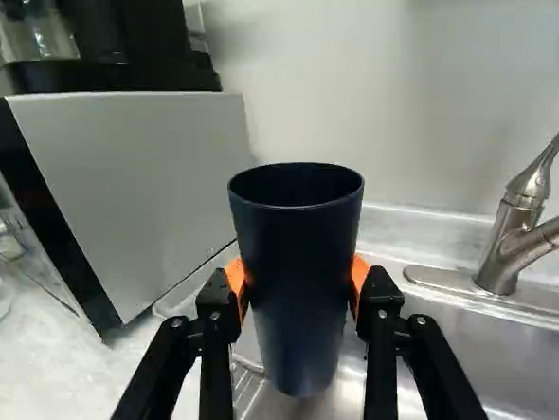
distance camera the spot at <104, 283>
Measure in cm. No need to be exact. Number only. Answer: 30
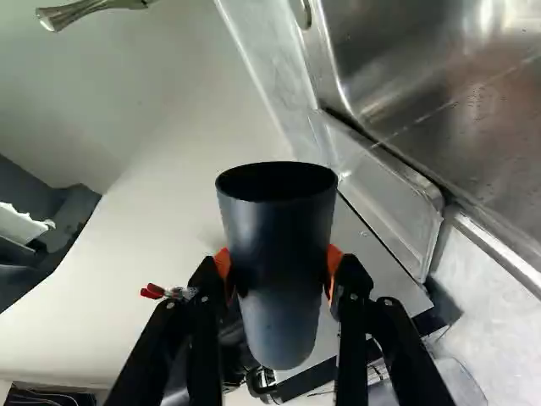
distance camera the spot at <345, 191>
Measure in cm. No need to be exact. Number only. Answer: 53
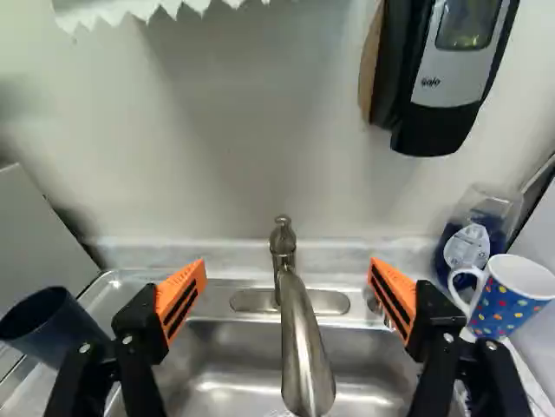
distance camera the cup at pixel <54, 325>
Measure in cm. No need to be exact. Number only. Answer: 27
